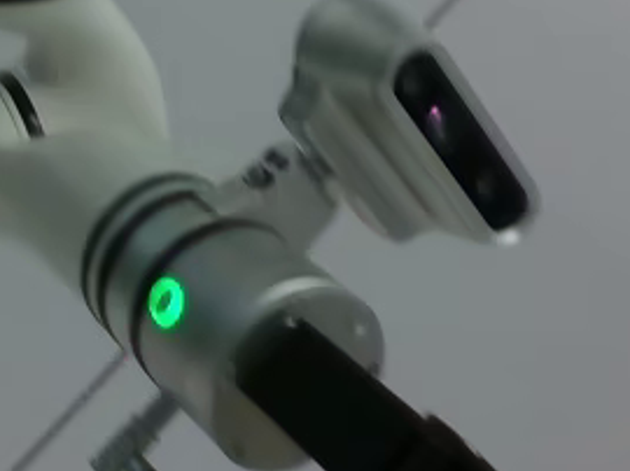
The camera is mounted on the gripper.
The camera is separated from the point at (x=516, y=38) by 806 mm.
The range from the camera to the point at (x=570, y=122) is 819 mm.
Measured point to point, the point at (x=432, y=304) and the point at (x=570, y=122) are 130 mm apart.
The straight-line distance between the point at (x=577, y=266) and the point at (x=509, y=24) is 144 mm.
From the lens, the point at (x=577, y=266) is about 829 mm away.
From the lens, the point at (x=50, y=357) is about 764 mm away.
